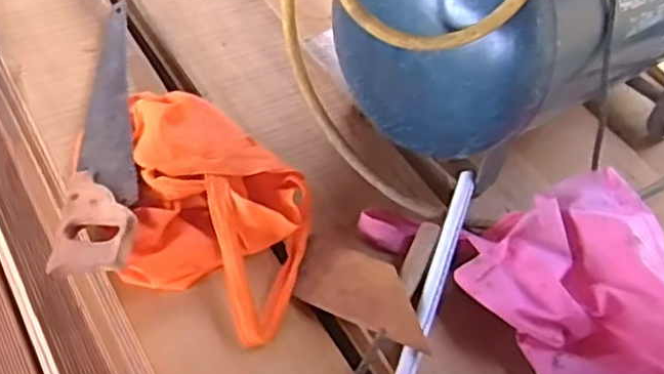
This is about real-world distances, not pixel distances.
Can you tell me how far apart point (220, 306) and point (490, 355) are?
305mm

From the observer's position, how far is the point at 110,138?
2.852 feet

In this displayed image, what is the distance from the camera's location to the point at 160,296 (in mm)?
784

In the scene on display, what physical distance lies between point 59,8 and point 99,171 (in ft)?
1.28

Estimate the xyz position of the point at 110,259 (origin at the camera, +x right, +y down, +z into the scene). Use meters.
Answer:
(-0.240, 0.079, 0.747)

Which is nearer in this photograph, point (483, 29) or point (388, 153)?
point (483, 29)

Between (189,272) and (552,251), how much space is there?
0.41 meters

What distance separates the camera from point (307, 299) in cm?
80.1

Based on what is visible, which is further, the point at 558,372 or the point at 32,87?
the point at 32,87

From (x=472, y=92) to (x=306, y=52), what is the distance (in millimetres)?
410

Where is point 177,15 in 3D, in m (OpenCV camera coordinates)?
(-0.243, -0.270, 1.092)

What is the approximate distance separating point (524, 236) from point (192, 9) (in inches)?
25.21

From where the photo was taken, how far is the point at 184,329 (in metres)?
0.77

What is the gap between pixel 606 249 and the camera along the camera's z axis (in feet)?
2.54

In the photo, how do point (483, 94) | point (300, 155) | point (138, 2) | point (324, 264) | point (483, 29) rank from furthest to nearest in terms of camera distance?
1. point (138, 2)
2. point (300, 155)
3. point (324, 264)
4. point (483, 94)
5. point (483, 29)

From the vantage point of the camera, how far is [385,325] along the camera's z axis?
2.479 feet

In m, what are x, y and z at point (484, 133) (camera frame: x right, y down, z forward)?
(0.166, -0.058, 0.763)

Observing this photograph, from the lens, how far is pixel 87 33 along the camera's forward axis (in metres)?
1.04

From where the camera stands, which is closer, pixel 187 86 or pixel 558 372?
pixel 558 372

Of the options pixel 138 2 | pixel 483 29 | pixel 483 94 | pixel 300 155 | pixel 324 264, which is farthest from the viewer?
pixel 138 2

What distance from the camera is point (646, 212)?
0.80m

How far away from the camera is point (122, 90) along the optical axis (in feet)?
3.04

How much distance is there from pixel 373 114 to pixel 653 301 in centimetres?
37.4
